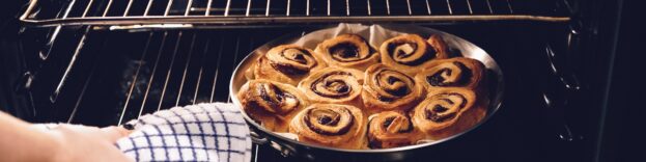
The tray of cinnamon buns at (367, 86) and point (119, 59) sit about 0.342 m from each other.
The 3D distance between point (235, 137) and point (45, 46) comes to 0.214 m.
How much farther point (119, 59) is than point (344, 136) from the camera: 0.244 m.
